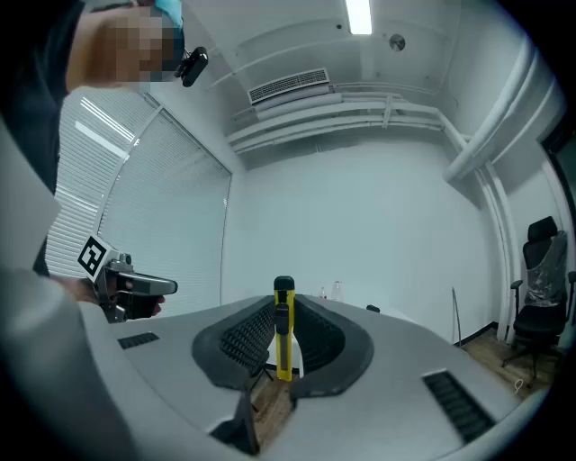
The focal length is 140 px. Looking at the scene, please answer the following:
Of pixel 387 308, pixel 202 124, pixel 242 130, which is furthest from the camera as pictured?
pixel 242 130

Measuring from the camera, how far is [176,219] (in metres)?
0.95

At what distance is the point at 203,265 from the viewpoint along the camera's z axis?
1.15m

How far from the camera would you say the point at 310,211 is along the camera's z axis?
1545 millimetres

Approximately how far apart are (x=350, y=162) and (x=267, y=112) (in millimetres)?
1213

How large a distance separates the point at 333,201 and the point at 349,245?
53.0cm

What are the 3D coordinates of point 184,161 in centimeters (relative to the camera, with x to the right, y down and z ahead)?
(-97.7, -62.2, 102.1)

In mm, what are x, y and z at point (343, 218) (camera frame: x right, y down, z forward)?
(602, -102, 1412)

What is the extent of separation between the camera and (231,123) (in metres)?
1.72

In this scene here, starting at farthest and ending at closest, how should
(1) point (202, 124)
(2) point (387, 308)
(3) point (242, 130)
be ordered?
(3) point (242, 130) → (1) point (202, 124) → (2) point (387, 308)

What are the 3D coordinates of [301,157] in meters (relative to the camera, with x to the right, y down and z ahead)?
(0.189, -1.013, 1.815)

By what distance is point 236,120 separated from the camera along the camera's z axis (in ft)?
5.79

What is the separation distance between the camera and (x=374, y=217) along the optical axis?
1.31 m

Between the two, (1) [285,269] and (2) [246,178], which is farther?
(2) [246,178]

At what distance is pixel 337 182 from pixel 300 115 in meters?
0.92

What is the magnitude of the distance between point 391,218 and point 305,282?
1.15m

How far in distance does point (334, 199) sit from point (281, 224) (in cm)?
68.7

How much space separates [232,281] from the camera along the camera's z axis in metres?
1.46

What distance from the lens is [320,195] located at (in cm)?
156.1

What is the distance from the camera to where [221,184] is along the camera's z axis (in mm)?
1505

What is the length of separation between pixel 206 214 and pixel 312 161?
1477mm

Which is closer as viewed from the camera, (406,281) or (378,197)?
(406,281)

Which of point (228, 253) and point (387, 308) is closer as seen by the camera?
point (387, 308)
